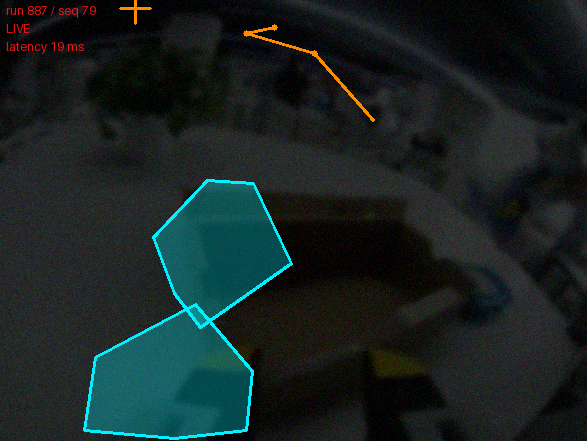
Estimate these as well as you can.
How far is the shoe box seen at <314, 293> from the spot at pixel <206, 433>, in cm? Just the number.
26.0
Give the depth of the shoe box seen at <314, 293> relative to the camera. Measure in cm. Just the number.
29.9
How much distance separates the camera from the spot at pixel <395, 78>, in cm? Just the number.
507.3
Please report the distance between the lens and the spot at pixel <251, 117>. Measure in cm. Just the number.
306.9
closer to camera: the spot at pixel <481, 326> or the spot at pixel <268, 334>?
spot at pixel <268, 334>
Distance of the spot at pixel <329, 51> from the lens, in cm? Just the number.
488.4
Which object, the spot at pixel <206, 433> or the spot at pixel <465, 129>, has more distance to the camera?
spot at pixel <465, 129>
